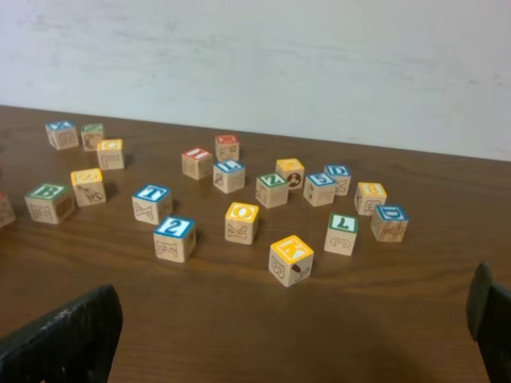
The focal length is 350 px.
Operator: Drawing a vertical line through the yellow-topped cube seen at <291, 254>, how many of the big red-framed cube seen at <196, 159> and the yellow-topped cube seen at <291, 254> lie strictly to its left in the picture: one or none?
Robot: one
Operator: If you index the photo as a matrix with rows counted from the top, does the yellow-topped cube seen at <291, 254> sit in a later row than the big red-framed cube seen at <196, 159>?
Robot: yes
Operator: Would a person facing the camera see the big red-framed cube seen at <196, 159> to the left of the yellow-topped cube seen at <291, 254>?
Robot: no
